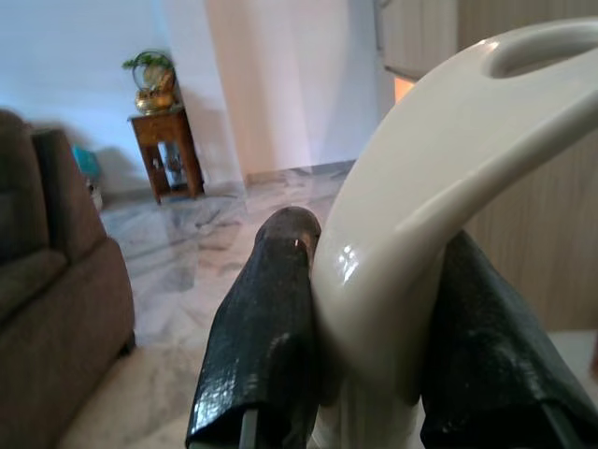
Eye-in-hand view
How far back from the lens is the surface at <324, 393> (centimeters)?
6.9 cm
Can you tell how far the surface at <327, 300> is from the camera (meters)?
0.061 m
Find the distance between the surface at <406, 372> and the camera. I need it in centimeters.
6.3 cm
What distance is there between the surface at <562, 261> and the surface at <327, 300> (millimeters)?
1244 mm
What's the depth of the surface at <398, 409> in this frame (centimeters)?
6.8 cm
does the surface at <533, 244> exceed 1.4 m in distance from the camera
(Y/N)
N
